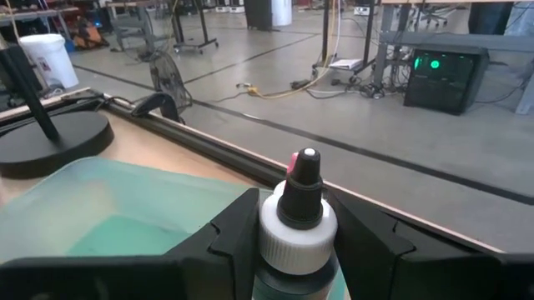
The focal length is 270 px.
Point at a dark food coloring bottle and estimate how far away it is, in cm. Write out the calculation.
Location: (298, 218)
Edge pixels: (260, 224), (336, 224)
Apparent size = 336 − 260 = 76 px
Actual size ≈ 2.5 cm
Depth = focal length × actual size ÷ apparent size = 270 × 2.5 ÷ 76 = 8.9 cm
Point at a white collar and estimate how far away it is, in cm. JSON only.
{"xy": [294, 266], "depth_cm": 8.6}
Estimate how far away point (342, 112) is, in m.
2.35
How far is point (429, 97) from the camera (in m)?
2.26
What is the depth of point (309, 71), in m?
3.34
